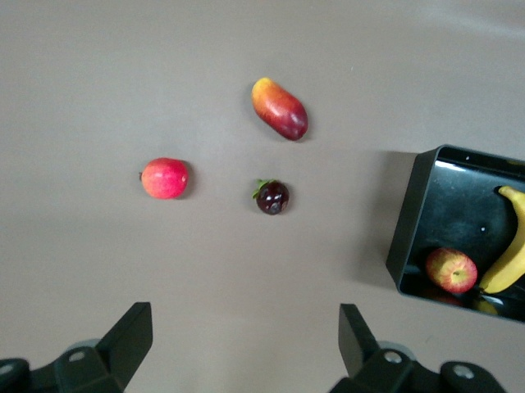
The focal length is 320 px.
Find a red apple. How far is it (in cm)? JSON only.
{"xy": [451, 269], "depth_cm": 52.1}
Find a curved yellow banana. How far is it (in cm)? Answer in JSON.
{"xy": [507, 269], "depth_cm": 54.1}
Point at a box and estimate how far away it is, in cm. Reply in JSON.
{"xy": [454, 209], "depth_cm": 57.3}
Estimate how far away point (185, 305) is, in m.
0.641
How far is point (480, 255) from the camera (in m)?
0.579
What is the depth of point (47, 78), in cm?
60.8
